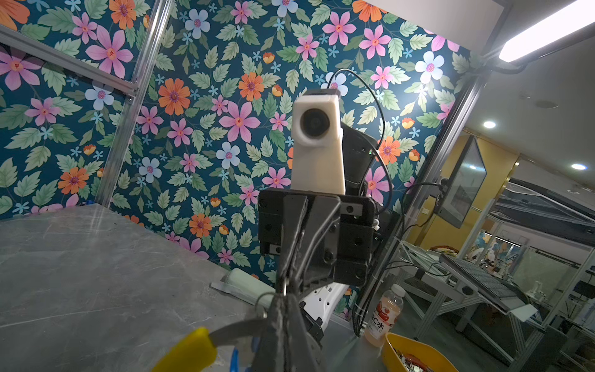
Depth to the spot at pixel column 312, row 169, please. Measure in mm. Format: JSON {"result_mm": 190}
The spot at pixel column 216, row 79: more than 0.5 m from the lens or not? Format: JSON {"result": true}
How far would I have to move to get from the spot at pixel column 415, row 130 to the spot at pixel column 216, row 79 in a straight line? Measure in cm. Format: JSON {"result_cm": 68.4}
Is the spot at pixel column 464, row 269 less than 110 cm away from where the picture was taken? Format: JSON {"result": true}
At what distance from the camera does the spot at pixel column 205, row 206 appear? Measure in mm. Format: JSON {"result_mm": 773}
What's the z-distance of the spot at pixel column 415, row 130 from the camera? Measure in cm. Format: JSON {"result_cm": 67.9}
